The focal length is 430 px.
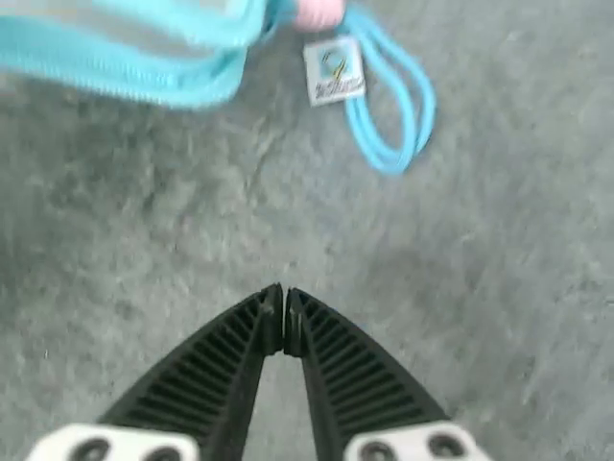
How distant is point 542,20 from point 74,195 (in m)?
0.274

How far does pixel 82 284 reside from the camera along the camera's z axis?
0.205 metres

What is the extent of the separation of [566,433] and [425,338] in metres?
0.098

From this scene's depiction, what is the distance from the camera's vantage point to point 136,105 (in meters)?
0.214

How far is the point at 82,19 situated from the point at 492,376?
0.904ft

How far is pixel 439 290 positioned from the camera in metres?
0.233

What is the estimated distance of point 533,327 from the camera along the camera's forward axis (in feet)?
0.786

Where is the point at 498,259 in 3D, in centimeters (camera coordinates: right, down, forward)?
(10.0, 1.6, 23.9)

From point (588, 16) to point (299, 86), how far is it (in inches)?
7.24

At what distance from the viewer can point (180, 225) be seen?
214 millimetres

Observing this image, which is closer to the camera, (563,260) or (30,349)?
(30,349)

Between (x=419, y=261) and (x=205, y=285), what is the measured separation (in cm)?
11.2

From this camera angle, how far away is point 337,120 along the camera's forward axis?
0.753 feet

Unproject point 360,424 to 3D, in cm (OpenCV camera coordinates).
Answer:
(0.8, 3.6, 8.1)

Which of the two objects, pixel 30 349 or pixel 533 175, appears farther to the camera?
pixel 533 175

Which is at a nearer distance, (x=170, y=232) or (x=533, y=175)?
(x=170, y=232)

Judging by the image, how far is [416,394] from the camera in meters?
0.088

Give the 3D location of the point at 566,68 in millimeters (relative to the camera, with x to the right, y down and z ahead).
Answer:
(147, -95, 254)

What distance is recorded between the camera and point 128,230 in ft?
0.688

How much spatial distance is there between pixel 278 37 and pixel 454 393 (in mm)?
209

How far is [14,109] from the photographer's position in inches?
8.08
